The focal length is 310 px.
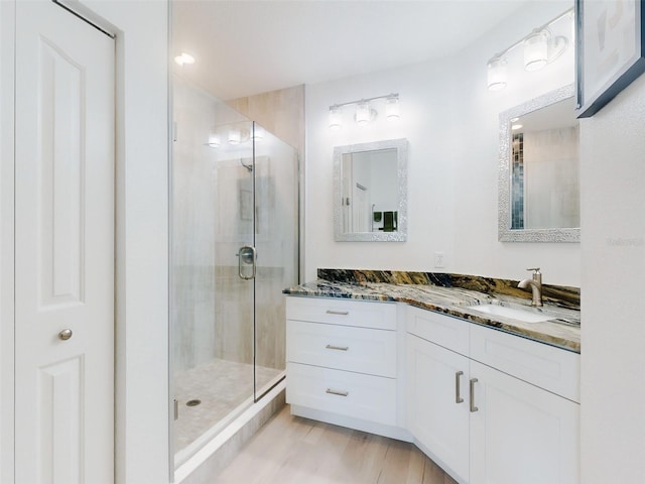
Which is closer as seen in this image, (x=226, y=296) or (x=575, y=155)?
(x=575, y=155)

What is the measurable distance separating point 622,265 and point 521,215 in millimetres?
1120

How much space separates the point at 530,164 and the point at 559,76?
0.43m

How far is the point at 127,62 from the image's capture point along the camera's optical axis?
1.08 m

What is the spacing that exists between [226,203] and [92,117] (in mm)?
1176

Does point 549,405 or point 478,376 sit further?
point 478,376

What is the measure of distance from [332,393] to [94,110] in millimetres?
1785

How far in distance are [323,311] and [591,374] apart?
1283 millimetres

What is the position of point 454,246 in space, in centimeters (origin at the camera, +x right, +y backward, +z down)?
(92, -215, 3)

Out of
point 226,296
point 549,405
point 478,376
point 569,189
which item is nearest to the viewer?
point 549,405

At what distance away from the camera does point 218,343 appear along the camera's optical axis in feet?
7.44

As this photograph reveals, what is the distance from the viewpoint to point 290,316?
199cm

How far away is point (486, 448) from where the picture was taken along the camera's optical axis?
1243mm

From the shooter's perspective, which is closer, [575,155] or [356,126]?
[575,155]

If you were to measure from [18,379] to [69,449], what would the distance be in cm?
30

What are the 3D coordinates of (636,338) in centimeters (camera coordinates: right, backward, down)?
(68, -67, 21)

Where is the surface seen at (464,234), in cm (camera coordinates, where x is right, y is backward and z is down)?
(95, -208, -5)

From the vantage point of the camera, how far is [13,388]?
82 cm

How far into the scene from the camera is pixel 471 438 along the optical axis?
1311mm

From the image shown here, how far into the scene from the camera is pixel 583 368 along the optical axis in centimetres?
90

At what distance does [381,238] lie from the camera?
7.60 feet

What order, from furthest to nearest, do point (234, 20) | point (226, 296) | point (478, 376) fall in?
point (226, 296)
point (234, 20)
point (478, 376)

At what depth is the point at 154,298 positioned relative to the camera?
119 cm
